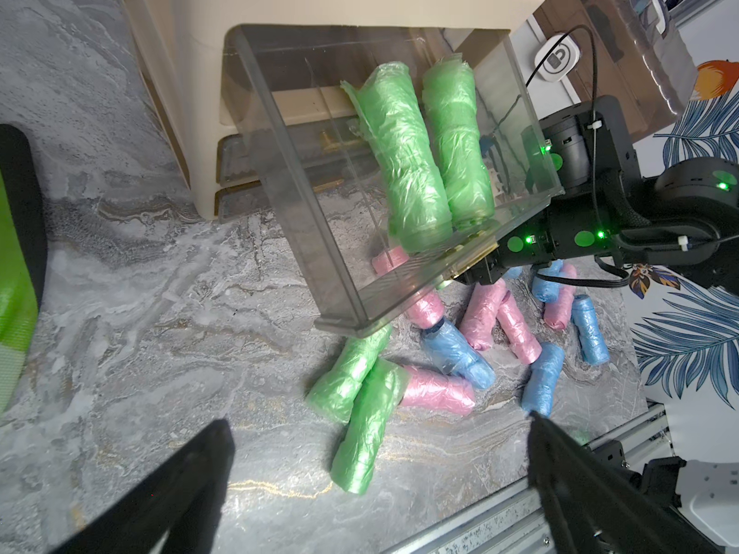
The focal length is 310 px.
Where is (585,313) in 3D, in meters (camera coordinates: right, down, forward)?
(0.375, 0.058, 0.524)

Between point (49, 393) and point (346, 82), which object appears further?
point (49, 393)

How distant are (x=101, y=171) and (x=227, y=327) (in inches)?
6.56

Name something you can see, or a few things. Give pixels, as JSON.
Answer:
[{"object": "clear drawer", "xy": [281, 191]}]

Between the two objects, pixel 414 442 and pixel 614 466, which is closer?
pixel 414 442

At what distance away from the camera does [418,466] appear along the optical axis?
372 mm

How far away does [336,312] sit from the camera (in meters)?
0.150

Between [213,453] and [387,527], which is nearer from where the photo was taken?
[213,453]

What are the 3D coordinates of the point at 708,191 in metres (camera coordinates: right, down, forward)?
(0.222, -0.052, 0.190)

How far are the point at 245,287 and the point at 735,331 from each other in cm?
84.4

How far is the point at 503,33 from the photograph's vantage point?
0.653 feet

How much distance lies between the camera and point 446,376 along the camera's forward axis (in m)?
0.381

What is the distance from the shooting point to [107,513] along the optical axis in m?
0.067

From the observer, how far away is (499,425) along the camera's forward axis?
0.433 meters

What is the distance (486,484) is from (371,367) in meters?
0.234

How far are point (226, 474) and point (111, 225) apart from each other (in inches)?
10.61

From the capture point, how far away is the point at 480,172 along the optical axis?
0.685 feet

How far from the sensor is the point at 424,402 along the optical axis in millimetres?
364
